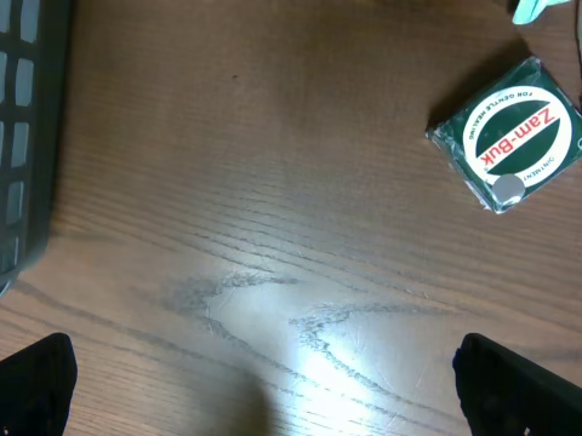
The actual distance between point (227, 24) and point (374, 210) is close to 15.4 centimeters.
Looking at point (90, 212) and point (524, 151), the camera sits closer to point (524, 151).
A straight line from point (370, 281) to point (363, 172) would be 7.4 centimeters long.
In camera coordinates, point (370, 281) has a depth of 27.2 centimeters.
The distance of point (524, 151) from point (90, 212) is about 28.7 centimeters.
